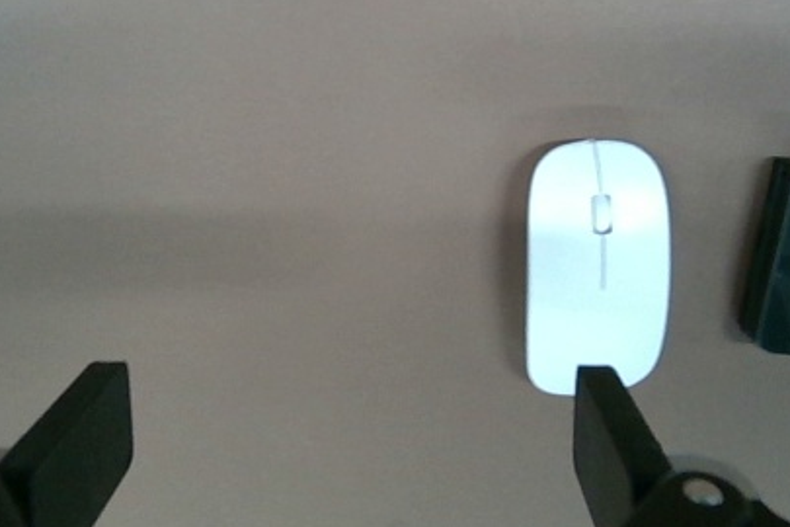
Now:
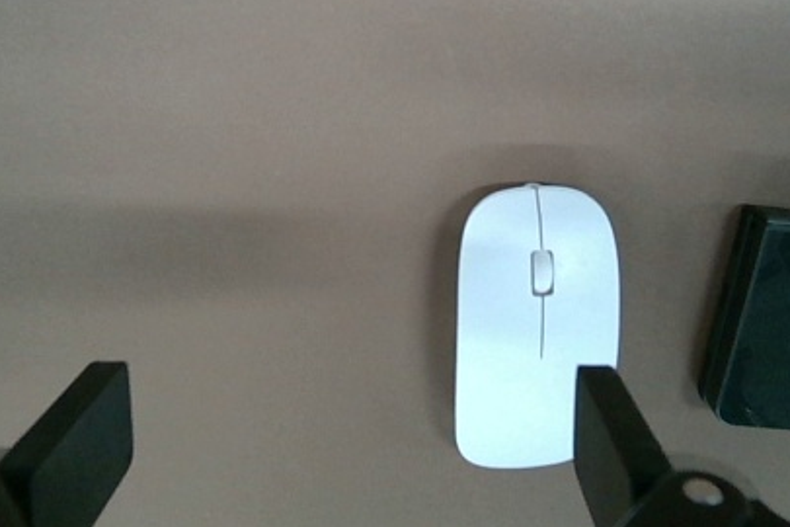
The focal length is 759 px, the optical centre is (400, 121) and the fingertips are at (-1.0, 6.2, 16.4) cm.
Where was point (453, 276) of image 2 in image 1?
[523, 220]
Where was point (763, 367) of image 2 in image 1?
out of view
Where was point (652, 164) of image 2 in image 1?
[693, 121]
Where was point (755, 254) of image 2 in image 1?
[786, 199]
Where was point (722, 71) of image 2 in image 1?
[752, 38]
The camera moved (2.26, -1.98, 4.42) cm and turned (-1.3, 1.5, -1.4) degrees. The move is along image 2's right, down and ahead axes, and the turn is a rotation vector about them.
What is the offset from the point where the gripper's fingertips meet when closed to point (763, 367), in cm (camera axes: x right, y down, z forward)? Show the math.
In image 1: out of view, so can't triangulate
Depth by eye ≈ 27.9 cm
Right of the camera ≈ 13.5 cm
Down from the camera ≈ 9.1 cm
Offset = (right, down, depth) - fingertips = (13.5, 9.1, 27.9) - (-1.0, 6.2, 16.4) = (14.5, 2.9, 11.5) cm
Would the fingertips close on that exact spot? no
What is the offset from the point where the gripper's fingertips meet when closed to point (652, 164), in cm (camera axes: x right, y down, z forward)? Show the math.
In image 1: (693, 121)
Lens distortion: small
Without the rotation = (693, 121) rotated by (1.3, -1.5, 1.4) degrees = (671, 111)
Shift in y = 111 - 164 = -53 px
Pixels from centre = 111 - 121 = -10 px
Depth = (focal length · move down - pixels from centre · move ahead) / shift = (759 · (-1.98) - (-10) · 4.42) / (-53) = (-1502.82 - (-44.2)) / (-53) = -1458.62 / (-53) = 27.5 cm
Right of the camera = (x - centre x) · depth / focal length = (652 - 400) · 27.5 / 759 = 9.1 cm
Down from the camera = (y - centre y) · depth / focal length = (164 - 121) · 27.5 / 759 = 1.6 cm
Offset = (right, down, depth) - fingertips = (9.1, 1.6, 27.5) - (-1.0, 6.2, 16.4) = (10.1, -4.6, 11.1) cm
Would the fingertips close on that exact spot? no
